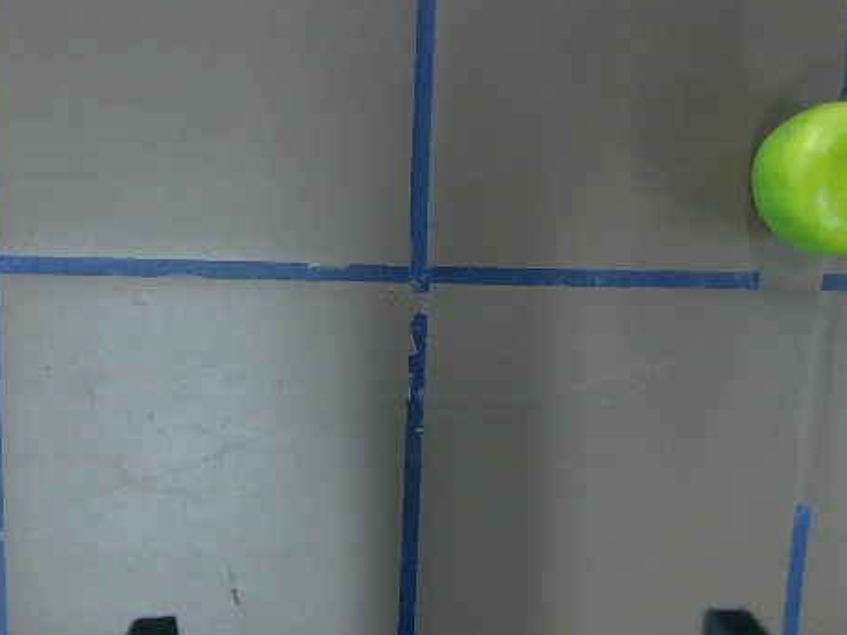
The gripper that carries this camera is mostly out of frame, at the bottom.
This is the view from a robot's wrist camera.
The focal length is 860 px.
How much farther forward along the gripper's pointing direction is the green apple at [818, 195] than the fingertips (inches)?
Approx. 11.2 inches.

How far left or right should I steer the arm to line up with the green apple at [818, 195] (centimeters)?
About 21.1 centimeters to the right, I think.

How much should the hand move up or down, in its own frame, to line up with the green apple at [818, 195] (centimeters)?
It's 9.1 centimeters up.

